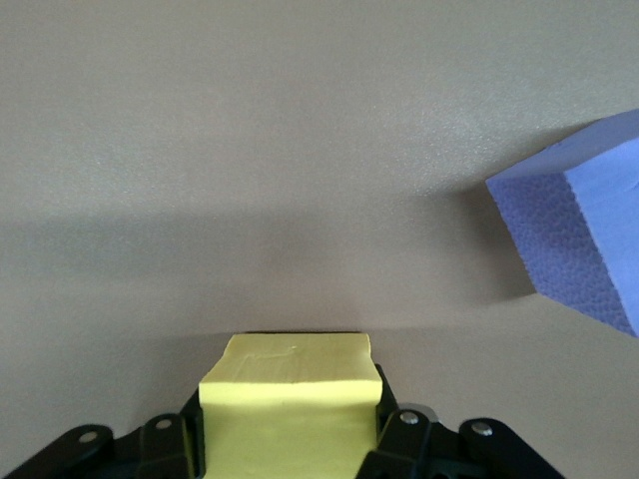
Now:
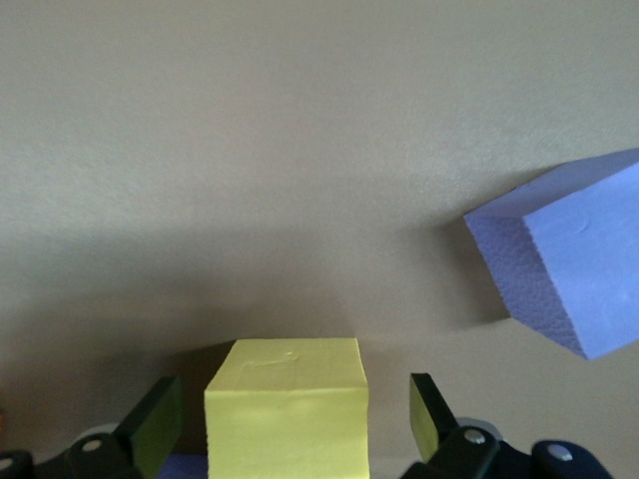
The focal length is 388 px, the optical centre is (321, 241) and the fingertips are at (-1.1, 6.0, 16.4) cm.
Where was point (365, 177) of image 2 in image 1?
[376, 138]
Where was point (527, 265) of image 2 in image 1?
[564, 231]
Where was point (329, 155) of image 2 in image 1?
[335, 113]
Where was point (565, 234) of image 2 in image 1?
[614, 191]
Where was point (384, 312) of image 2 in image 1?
[397, 288]
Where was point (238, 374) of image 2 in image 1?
[238, 367]
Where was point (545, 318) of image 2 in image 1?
[583, 291]
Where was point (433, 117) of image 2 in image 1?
[452, 68]
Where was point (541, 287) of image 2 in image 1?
[581, 256]
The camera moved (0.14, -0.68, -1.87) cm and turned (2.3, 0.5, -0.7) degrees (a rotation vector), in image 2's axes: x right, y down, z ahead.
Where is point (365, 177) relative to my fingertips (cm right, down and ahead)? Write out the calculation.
In image 1: (376, 138)
Lens distortion: small
Corrected for the turn = (376, 138) rotated by (-2.3, -0.5, 0.7) degrees = (373, 155)
Shift in y = 155 − 177 = -22 px
Pixels from centre = 155 − 241 = -86 px
Depth = (focal length × move down − pixels from centre × move ahead) / shift = (388 × (-0.68) − (-86) × (-1.87)) / (-22) = (-263.84 − 160.82) / (-22) = -424.66 / (-22) = 19.3 cm
Right of the camera = (x − centre x) × depth / focal length = (365 − 321) × 19.3 / 388 = 2.2 cm
Down from the camera = (y − centre y) × depth / focal length = (177 − 241) × 19.3 / 388 = -3.2 cm
From the fingertips = (right, down, depth) − fingertips = (2.2, -3.2, 19.3) − (-1.1, 6.0, 16.4) = (3.3, -9.2, 2.9) cm
Between the fingers? no
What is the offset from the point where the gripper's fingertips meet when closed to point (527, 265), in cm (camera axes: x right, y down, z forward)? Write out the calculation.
In image 1: (564, 231)
Lens distortion: small
Corrected for the turn = (564, 231) rotated by (-2.3, -0.5, 0.7) degrees = (559, 250)
Shift in x = 559 − 527 = 32 px
Pixels from centre = 559 − 321 = 238 px
Depth = (focal length × move right − pixels from centre × move ahead) / shift = (388 × 0.14 − 238 × (-1.87)) / 32 = (54.32 − (-445.06)) / 32 = 499.38 / 32 = 15.6 cm
Right of the camera = (x − centre x) × depth / focal length = (527 − 321) × 15.6 / 388 = 8.3 cm
Down from the camera = (y − centre y) × depth / focal length = (265 − 241) × 15.6 / 388 = 1.0 cm
From the fingertips = (right, down, depth) − fingertips = (8.3, 1.0, 15.6) − (-1.1, 6.0, 16.4) = (9.4, -5.0, -0.8) cm
Between the fingers? no
